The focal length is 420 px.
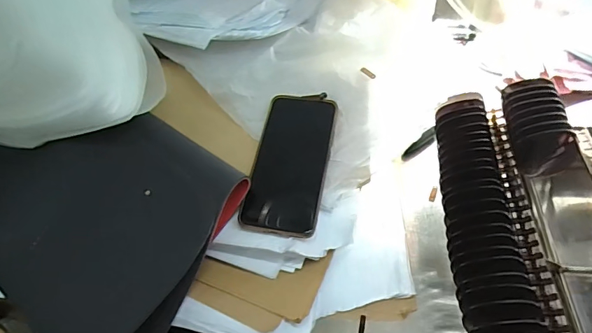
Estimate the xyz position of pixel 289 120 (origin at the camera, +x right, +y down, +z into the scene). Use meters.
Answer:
(-0.007, -0.051, 0.471)

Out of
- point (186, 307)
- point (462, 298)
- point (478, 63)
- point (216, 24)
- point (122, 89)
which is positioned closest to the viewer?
point (462, 298)

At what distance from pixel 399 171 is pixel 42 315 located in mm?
437

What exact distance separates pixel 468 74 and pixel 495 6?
6.91 inches

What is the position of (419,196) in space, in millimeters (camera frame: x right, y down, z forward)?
(161, 40, 555)

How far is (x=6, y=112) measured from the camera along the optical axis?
0.494 m

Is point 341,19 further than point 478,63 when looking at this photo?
No

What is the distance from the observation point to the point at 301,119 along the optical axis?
47.1cm

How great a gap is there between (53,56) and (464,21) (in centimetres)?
63.2

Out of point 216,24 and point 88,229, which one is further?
point 216,24

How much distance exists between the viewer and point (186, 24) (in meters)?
0.511

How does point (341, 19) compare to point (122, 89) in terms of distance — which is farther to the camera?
point (341, 19)

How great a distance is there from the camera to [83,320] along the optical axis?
1.401 ft

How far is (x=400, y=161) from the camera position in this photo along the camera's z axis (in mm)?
562

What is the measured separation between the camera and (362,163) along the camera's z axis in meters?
0.440

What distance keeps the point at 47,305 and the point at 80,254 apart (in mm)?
57

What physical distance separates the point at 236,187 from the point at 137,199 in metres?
0.107

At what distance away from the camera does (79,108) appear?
1.477 feet

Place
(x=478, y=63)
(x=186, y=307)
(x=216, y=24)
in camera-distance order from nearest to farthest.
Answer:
(x=186, y=307), (x=216, y=24), (x=478, y=63)

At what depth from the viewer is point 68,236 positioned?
42.0 cm

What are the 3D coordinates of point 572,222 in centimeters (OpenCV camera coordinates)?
(32.2, 6.6, 49.8)

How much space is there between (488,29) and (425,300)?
1.582ft

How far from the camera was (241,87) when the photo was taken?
485 millimetres
